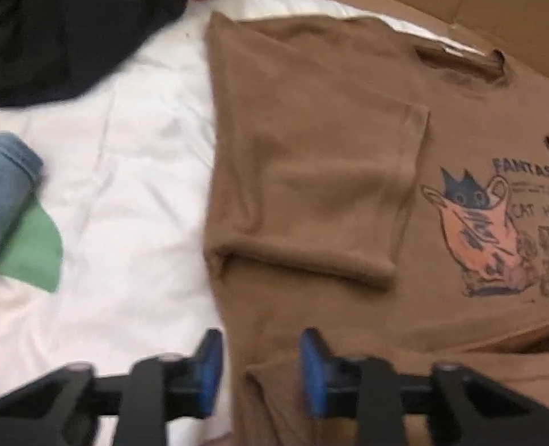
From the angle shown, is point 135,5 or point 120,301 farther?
point 135,5

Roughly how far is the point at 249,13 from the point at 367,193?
217mm

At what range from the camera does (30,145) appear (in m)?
0.238

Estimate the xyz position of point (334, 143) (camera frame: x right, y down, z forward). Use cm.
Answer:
(4.1, -5.5, 28.4)

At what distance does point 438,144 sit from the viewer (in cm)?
32.4

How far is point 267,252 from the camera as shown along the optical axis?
220 mm

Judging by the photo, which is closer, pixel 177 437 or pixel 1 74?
pixel 177 437

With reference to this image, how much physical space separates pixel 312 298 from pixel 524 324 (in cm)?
13.3

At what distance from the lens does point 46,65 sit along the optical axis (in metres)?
0.253

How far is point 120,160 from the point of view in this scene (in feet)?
0.796

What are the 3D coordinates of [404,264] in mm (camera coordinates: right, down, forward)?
(81, 25, 253)

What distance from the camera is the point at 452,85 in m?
0.378

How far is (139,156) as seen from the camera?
0.248 m

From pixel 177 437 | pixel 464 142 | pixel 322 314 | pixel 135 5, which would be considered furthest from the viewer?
pixel 464 142

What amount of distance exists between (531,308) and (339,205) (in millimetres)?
145

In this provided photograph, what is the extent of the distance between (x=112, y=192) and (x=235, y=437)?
0.148m

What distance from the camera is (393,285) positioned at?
0.241 metres

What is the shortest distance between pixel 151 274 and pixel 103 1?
0.208 meters

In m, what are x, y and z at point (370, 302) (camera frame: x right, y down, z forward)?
(0.055, 0.045, 0.231)

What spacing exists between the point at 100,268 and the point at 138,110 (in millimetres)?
119

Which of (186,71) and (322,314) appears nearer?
(322,314)

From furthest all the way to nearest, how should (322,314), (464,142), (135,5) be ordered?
(464,142), (135,5), (322,314)

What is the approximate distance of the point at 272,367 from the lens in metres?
0.173
